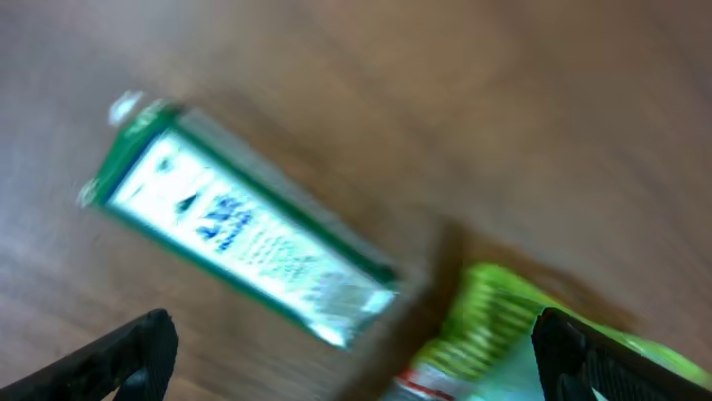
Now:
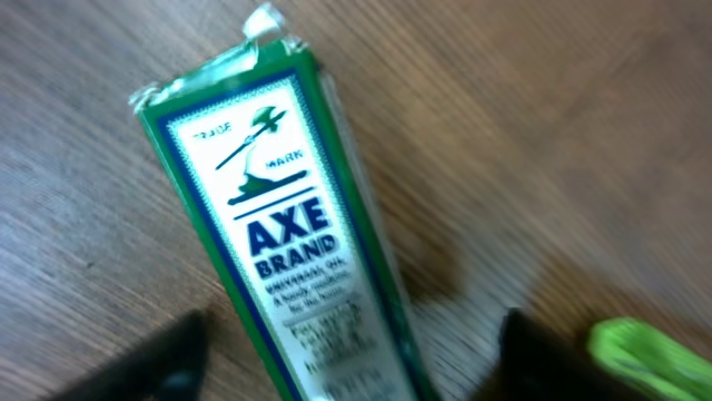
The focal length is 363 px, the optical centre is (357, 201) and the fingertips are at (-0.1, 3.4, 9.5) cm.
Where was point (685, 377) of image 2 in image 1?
[520, 297]
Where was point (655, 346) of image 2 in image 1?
[507, 283]
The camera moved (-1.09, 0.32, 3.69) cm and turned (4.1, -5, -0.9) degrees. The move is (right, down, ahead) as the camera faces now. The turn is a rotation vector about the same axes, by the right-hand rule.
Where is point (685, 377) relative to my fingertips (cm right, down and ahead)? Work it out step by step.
Same point in image 1: (520, 297)
Lens distortion: small
With the camera's turn undone = (520, 297) rotated by (-4.1, 5, 0.9) degrees = (562, 333)
Shift in x = 562 - 685 = -123 px
Pixels from centre = 562 - 357 = 205 px
Depth = (focal length × move right - pixels from centre × move ahead) / shift = (363 × (-1.09) - 205 × 3.69) / (-123) = (-395.67 - 756.45) / (-123) = -1152.12 / (-123) = 9.4 cm
Right of the camera ≈ 8.6 cm
Down from the camera ≈ 4.6 cm
Offset = (right, down, depth) - fingertips = (8.6, 4.6, 9.4) - (-0.1, 3.4, 9.5) = (8.7, 1.2, -0.1) cm
Is that point where the fingertips would close? no
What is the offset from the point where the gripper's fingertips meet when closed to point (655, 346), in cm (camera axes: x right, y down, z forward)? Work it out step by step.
Same point in image 1: (507, 283)
Lens distortion: small
With the camera's turn undone = (507, 283) rotated by (-4.1, 5, 0.9) degrees = (547, 318)
Shift in x = 547 - 655 = -108 px
Pixels from centre = 547 - 357 = 190 px
Depth = (focal length × move right - pixels from centre × move ahead) / shift = (363 × (-1.09) - 190 × 3.69) / (-108) = (-395.67 - 701.1) / (-108) = -1096.77 / (-108) = 10.2 cm
Right of the camera = (x - centre x) × depth / focal length = (655 - 357) × 10.2 / 363 = 8.4 cm
Down from the camera = (y - centre y) × depth / focal length = (346 - 201) × 10.2 / 363 = 4.1 cm
Offset = (right, down, depth) - fingertips = (8.4, 4.1, 10.2) - (-0.1, 3.4, 9.5) = (8.5, 0.7, 0.7) cm
Is that point where the fingertips would close? no
